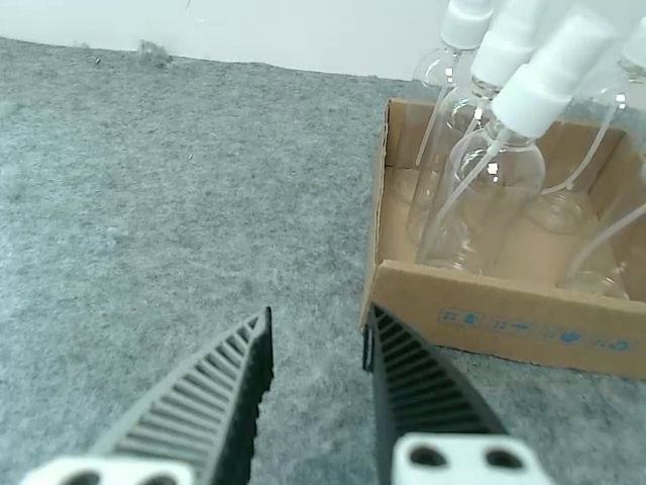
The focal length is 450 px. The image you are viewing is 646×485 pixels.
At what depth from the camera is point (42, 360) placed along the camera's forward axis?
24.7cm

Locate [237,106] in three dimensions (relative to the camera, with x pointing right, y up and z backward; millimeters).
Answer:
(-80, 132, -431)

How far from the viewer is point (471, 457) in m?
0.072

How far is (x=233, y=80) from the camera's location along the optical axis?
46.1 cm

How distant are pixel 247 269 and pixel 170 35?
1.151ft

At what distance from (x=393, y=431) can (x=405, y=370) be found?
0.062 ft

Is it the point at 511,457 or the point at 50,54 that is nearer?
the point at 511,457

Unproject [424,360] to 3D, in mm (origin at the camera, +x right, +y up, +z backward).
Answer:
(23, -26, -104)

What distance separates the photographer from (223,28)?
500 millimetres

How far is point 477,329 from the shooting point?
0.245 m

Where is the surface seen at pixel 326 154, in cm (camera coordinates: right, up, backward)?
(0.4, 8.0, -39.3)

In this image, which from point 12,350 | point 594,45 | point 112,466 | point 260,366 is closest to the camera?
point 112,466

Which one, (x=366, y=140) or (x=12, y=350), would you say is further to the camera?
(x=366, y=140)

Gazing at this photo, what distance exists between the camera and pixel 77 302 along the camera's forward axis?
0.274 m

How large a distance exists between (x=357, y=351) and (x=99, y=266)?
17.4 cm

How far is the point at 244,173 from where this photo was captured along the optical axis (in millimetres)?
366

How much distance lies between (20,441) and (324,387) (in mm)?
148

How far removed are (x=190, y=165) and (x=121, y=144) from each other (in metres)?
0.064

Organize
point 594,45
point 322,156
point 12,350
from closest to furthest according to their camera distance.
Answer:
point 594,45, point 12,350, point 322,156

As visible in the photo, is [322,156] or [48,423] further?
[322,156]

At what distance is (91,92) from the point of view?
16.94 inches

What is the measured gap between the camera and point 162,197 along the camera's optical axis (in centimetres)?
34.0

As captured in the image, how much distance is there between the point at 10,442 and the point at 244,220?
0.184 m
